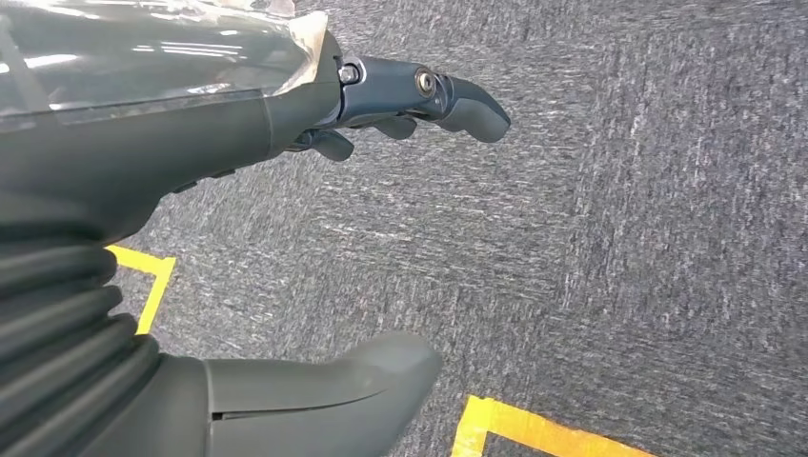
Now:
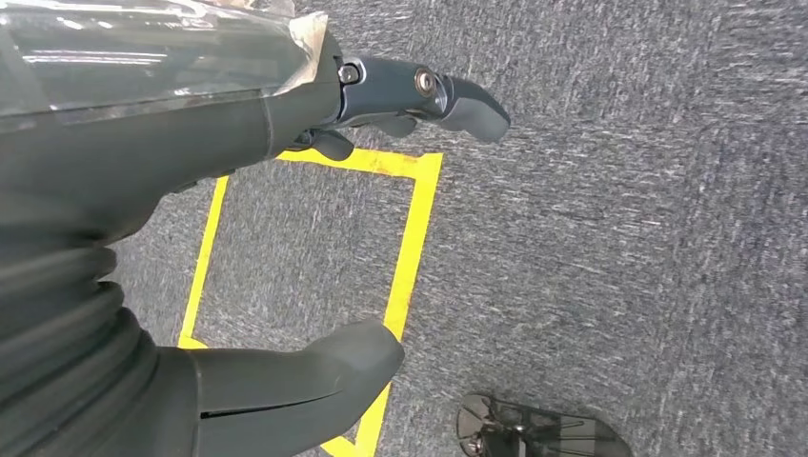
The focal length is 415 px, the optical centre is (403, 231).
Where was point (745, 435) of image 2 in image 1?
out of view
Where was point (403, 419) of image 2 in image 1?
out of view
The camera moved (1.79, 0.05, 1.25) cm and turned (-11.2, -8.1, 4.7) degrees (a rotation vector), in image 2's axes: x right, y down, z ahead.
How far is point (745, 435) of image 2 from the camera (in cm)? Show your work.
In image 1: out of view, so can't triangulate
Depth by eye ≈ 34.9 cm
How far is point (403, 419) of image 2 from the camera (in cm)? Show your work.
In image 1: out of view, so can't triangulate
Depth by eye ≈ 47.2 cm
